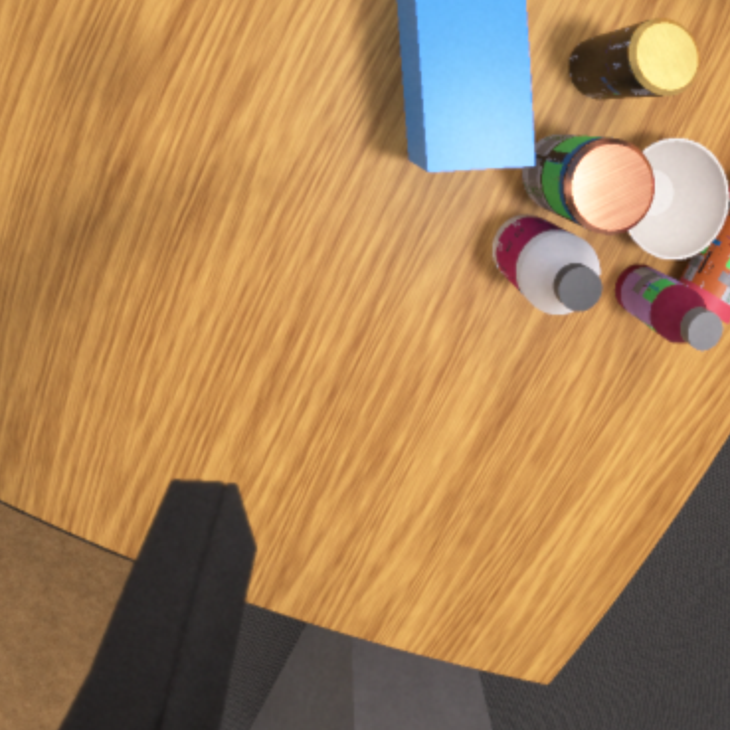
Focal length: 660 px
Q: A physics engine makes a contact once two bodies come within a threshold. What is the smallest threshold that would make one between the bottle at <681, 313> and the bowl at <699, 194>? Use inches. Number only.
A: 0.6
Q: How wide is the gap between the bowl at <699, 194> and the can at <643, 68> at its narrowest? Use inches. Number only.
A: 1.6
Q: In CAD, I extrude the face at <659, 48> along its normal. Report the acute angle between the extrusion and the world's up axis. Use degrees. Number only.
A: 0
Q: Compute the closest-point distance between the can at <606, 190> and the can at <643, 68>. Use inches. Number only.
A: 1.4
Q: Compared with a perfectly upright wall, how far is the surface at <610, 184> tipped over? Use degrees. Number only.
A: 90
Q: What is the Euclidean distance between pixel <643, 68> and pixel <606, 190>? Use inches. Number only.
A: 3.4
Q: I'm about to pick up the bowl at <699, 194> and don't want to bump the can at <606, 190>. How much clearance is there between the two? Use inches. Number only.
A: 0.2
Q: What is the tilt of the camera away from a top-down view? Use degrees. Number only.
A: 21
